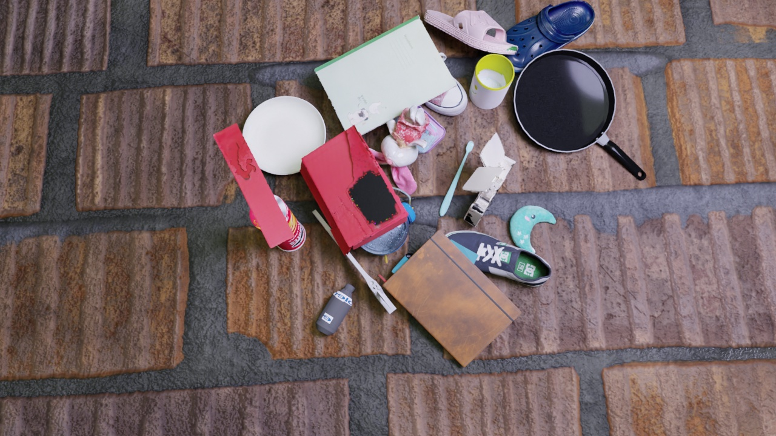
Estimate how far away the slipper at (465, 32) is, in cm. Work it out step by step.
Opposite edges: (427, 10), (515, 53)
Real span parallel to the image plane ≈ 21.5 cm
Span in the image = √((515 − 427)² + (53 − 10)²) = 98 px
Focal length ≈ 560 px
Depth = focal length × real span / span in the image = 560 × 21.5 / 98 = 122.9 cm
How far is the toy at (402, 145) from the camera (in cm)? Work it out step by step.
Opposite edges: (416, 106), (397, 188)
Real span parallel to the image plane ≈ 17.5 cm
Span in the image = √((416 − 397)² + (188 − 106)²) = 84 px
Depth = focal length × real span / span in the image = 560 × 17.5 / 84 = 116.7 cm
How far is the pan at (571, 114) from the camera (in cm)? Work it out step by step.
Opposite edges: (526, 65), (645, 177)
Real span parallel to the image plane ≈ 35.9 cm
Span in the image = √((645 − 526)² + (177 − 65)²) = 163 px
Depth = focal length × real span / span in the image = 560 × 35.9 / 163 = 123.3 cm
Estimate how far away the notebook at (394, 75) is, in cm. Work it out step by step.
Opposite edges: (332, 106), (438, 50)
Real span parallel to the image plane ≈ 25.3 cm
Span in the image = √((438 − 332)² + (106 − 50)²) = 120 px
Depth = focal length × real span / span in the image = 560 × 25.3 / 120 = 118.1 cm
